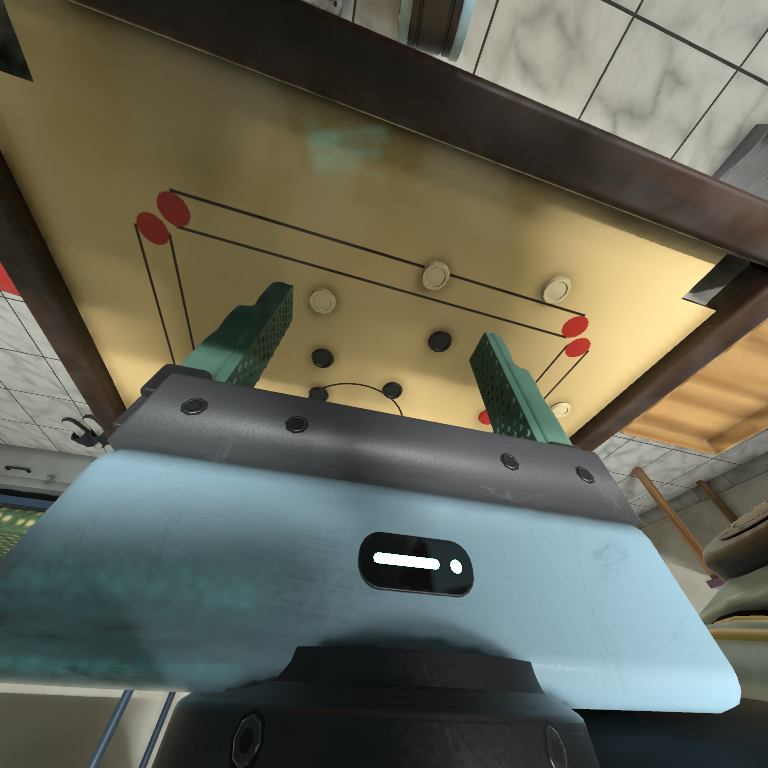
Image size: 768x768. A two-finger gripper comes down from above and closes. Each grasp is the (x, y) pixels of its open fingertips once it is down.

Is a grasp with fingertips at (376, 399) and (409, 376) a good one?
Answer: Yes

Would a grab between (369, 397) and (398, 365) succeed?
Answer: No

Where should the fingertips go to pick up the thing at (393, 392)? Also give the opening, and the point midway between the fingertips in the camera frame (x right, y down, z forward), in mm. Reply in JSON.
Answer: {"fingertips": [[378, 394], [406, 382]], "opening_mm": 50, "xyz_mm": [13, 7, 416]}

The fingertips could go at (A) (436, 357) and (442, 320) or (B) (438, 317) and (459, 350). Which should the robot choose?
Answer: A

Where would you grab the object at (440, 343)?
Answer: [[419, 344], [460, 334]]

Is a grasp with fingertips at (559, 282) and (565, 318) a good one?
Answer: No

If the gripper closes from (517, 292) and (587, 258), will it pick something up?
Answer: No

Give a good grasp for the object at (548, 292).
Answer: [[527, 297], [581, 278]]

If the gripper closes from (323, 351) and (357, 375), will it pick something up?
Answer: No

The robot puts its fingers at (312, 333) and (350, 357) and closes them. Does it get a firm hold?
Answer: No

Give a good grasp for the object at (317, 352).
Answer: [[316, 342], [329, 369]]

